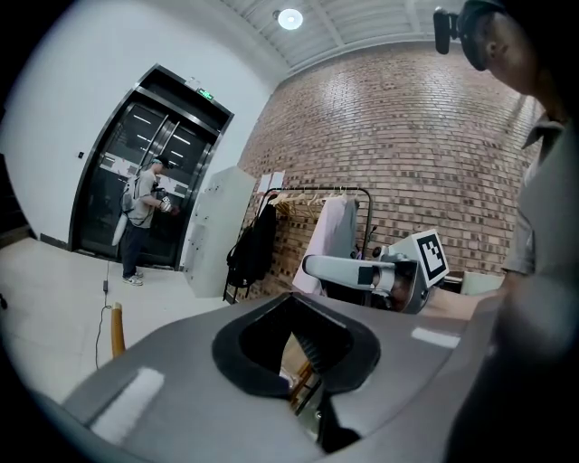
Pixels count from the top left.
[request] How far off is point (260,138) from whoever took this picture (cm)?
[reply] 230.3 cm
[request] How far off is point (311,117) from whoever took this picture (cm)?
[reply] 162.5 cm
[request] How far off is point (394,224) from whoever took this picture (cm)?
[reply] 84.9 cm
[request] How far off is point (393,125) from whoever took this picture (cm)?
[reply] 94.0 cm
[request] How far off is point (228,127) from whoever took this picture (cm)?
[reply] 225.6 cm
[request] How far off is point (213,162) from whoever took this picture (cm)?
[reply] 222.2 cm
